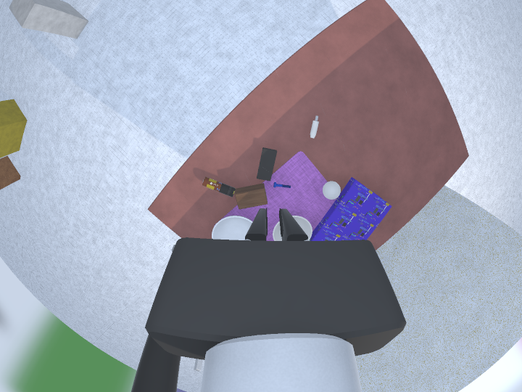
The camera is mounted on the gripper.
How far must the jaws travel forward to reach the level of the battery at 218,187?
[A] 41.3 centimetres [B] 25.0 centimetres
B
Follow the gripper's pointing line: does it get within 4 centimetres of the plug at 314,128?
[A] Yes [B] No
B
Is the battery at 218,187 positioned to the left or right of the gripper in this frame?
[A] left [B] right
A
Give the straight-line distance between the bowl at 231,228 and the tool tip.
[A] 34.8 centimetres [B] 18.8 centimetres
A
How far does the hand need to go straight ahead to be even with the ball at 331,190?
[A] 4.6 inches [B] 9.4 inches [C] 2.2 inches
B
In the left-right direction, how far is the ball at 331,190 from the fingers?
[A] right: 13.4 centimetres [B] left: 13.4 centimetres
A
